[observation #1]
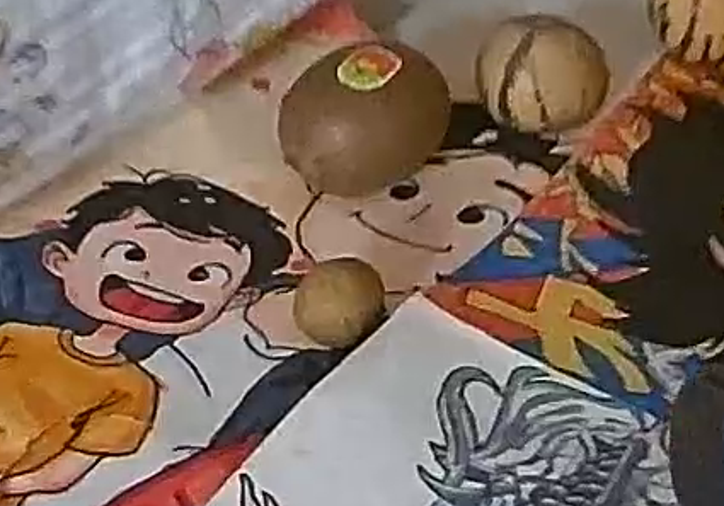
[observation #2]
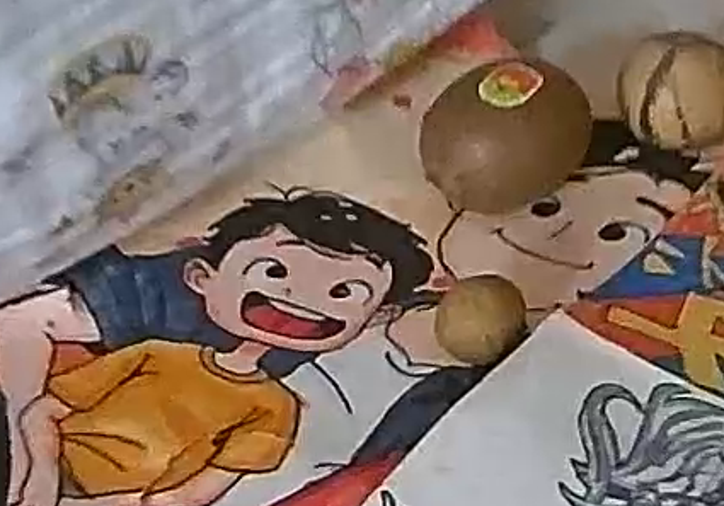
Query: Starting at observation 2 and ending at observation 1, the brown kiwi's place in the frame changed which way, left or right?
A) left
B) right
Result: A) left
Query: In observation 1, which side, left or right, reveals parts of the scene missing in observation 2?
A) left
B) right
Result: B) right
